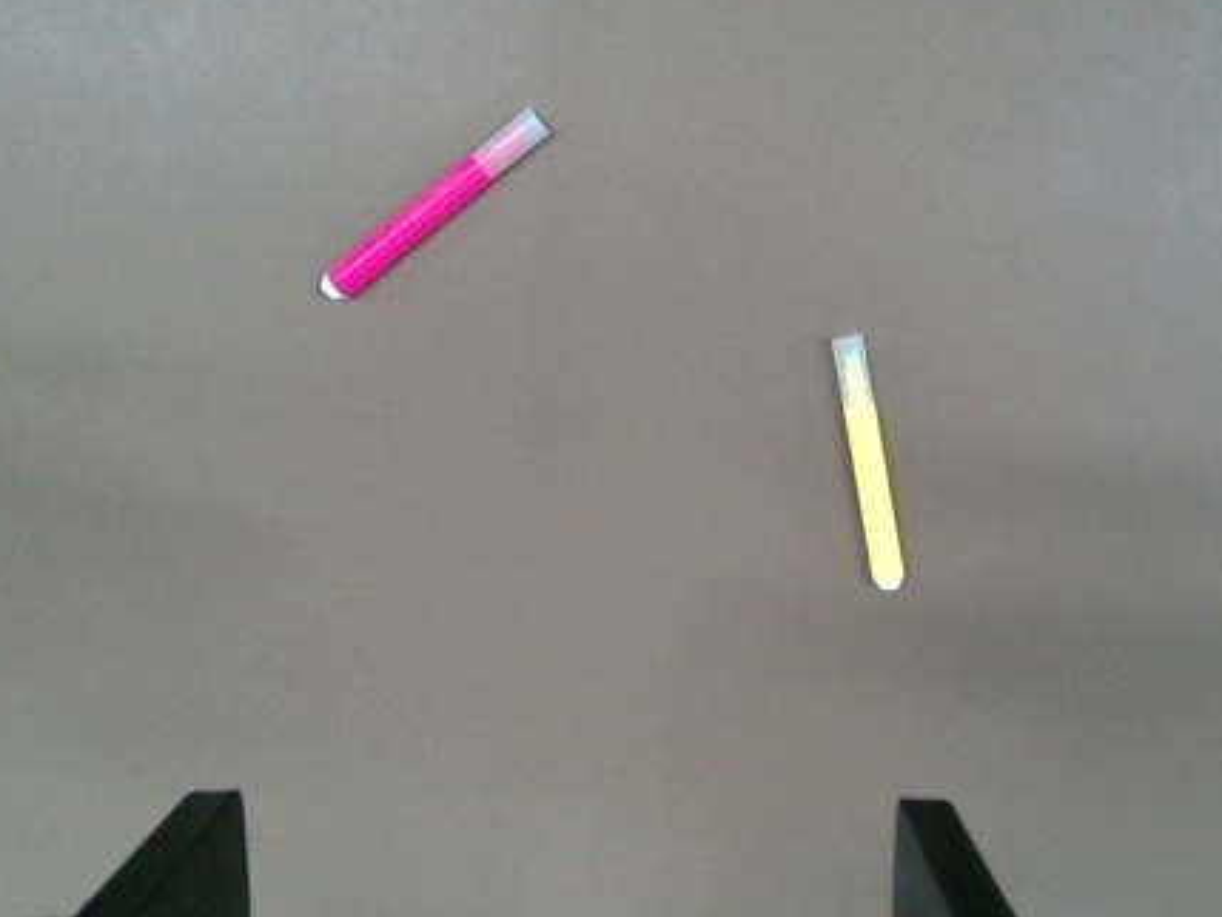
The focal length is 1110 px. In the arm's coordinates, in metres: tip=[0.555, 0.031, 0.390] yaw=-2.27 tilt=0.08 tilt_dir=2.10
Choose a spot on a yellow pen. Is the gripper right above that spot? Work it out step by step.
Yellow pen: pixel (850, 348)
Going straight down, the gripper lands at: (648, 390)
Gap right in the picture ~ 0.100 m
Gap up in the picture ~ 0.020 m
Picture right, in the arm's axes = (cos(yaw), sin(yaw)) = (cos(-2.27), sin(-2.27)) = (-0.644, -0.765)
Picture up, in the arm's axes = (-sin(yaw), cos(yaw)) = (0.765, -0.644)
Move = gap right * picture right + gap up * picture up = 0.100 * (-0.644, -0.765) + 0.020 * (0.765, -0.644) = (-0.049, -0.089) m
New position = tip + move = (0.555, 0.031) + (-0.049, -0.089) = (0.506, -0.058) m
Distance to move = sqrt((-0.049)**2 + (-0.089)**2) = 0.102 m
Lined up (within 0.02 m)? 0.102 >= 0.02, so no
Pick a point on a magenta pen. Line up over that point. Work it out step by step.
Magenta pen: pixel (451, 192)
Going straight down, the gripper lands at: (648, 390)
Gap right in the picture ~ -0.092 m
Gap up in the picture ~ 0.098 m
Picture right, in the arm's axes = (cos(yaw), sin(yaw)) = (cos(-2.27), sin(-2.27)) = (-0.644, -0.765)
Picture up, in the arm's axes = (-sin(yaw), cos(yaw)) = (0.765, -0.644)
Move = gap right * picture right + gap up * picture up = -0.092 * (-0.644, -0.765) + 0.098 * (0.765, -0.644) = (0.134, 0.007) m
New position = tip + move = (0.555, 0.031) + (0.134, 0.007) = (0.689, 0.038) m
Distance to move = sqrt(0.134**2 + 0.007**2) = 0.134 m
Already lined up (within 0.02 m)? 0.134 >= 0.02, so no
